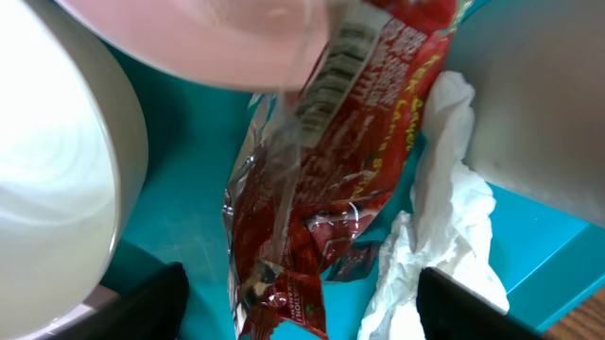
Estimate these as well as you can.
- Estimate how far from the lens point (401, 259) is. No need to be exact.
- 5 inches
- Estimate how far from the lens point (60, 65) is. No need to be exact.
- 4 inches
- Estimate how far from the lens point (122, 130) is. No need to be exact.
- 3 inches
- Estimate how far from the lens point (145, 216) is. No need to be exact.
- 5 inches
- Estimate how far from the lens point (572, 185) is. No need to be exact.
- 3 inches
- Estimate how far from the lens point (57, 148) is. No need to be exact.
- 5 inches
